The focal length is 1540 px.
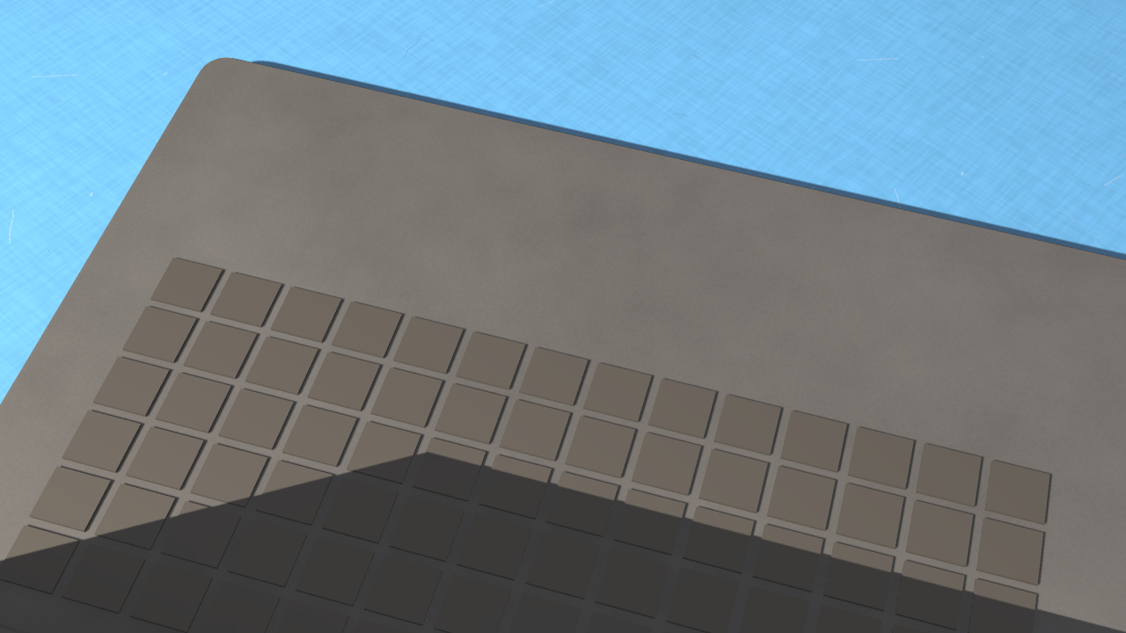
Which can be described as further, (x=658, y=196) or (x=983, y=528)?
(x=658, y=196)

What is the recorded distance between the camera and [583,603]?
401mm

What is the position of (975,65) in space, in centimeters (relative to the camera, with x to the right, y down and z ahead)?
(14.5, -8.8, 53.9)

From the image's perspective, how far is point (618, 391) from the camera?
17.28 inches

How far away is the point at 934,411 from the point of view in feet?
1.44

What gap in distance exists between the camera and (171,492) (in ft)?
1.37

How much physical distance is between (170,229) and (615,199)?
0.14 metres

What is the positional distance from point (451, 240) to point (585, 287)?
0.04 metres

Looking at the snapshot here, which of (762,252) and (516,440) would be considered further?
(762,252)

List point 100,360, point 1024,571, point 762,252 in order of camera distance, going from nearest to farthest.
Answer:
point 1024,571 → point 100,360 → point 762,252

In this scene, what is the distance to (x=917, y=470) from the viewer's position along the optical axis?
0.43m

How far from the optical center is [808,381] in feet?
1.46

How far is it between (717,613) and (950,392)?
10.0 cm

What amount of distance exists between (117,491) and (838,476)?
19.7cm

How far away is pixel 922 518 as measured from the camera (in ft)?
1.37

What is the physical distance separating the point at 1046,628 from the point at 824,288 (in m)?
0.12

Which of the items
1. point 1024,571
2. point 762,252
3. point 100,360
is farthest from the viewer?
point 762,252

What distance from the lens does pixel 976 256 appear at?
1.551 feet

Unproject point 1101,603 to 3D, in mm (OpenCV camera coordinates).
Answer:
(142, 76, 404)

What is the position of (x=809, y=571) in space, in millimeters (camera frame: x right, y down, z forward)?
(65, 67, 407)

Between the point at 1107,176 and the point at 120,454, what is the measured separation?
326mm

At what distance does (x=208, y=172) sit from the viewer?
485 millimetres

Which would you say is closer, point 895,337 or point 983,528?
point 983,528
